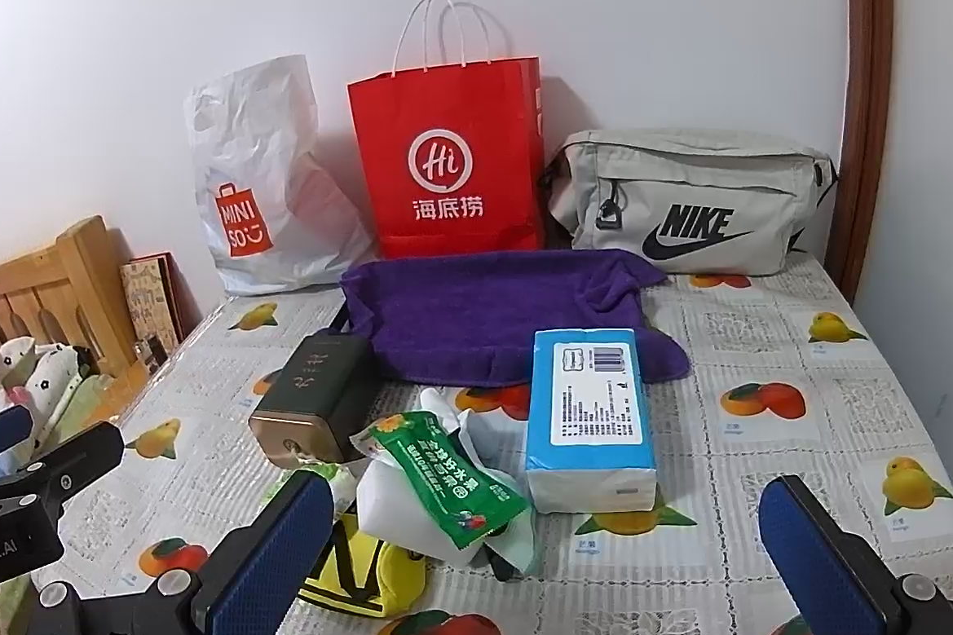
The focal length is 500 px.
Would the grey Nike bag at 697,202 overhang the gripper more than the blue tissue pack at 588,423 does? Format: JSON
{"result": "yes"}
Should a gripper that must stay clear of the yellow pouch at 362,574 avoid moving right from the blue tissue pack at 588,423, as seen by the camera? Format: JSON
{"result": "no"}
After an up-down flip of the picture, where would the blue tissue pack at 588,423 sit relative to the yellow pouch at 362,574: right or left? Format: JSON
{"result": "right"}
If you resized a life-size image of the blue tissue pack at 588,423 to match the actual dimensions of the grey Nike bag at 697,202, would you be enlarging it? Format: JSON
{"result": "yes"}
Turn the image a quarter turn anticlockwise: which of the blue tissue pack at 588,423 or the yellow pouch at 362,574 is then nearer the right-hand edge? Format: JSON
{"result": "the yellow pouch"}
